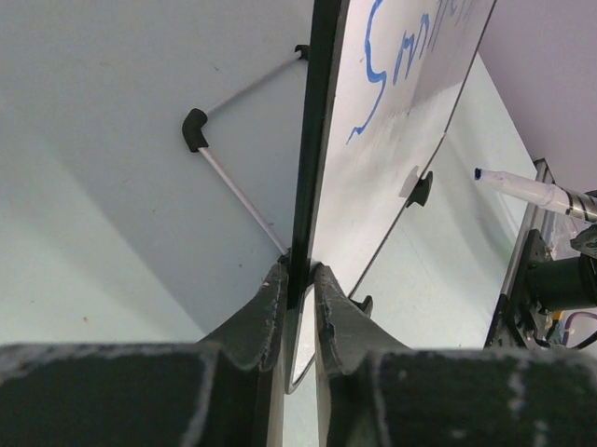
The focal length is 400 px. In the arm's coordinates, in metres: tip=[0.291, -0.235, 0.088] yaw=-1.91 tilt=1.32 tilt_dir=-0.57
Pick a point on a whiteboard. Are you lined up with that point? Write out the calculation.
Whiteboard: at (408, 41)
Going straight down, the gripper lands at: (196, 305)
Error right in the picture ≈ -0.002 m
Error up in the picture ≈ 0.067 m
Picture right, in the arm's axes = (cos(yaw), sin(yaw)) = (cos(-1.91), sin(-1.91)) = (-0.333, -0.943)
Picture up, in the arm's axes = (-sin(yaw), cos(yaw)) = (0.943, -0.333)
Move = error right * picture right + error up * picture up = -0.002 * (-0.333, -0.943) + 0.067 * (0.943, -0.333) = (0.064, -0.020) m
Goal = tip + move = (0.291, -0.235) + (0.064, -0.020) = (0.355, -0.255) m
Distance to move = sqrt(0.064^2 + (-0.020)^2) = 0.067 m
Lined up (within 0.02 m)? 0.067 >= 0.02, so no
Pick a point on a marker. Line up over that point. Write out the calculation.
Marker: at (562, 199)
Going straight down, the gripper lands at: (196, 305)
Error right in the picture ≈ 0.088 m
Error up in the picture ≈ 0.033 m
Picture right, in the arm's axes = (cos(yaw), sin(yaw)) = (cos(-1.91), sin(-1.91)) = (-0.333, -0.943)
Picture up, in the arm's axes = (-sin(yaw), cos(yaw)) = (0.943, -0.333)
Move = error right * picture right + error up * picture up = 0.088 * (-0.333, -0.943) + 0.033 * (0.943, -0.333) = (0.002, -0.094) m
Goal = tip + move = (0.291, -0.235) + (0.002, -0.094) = (0.293, -0.329) m
Distance to move = sqrt(0.002^2 + (-0.094)^2) = 0.094 m
Lined up before the move (within 0.02 m)? 0.094 >= 0.02, so no
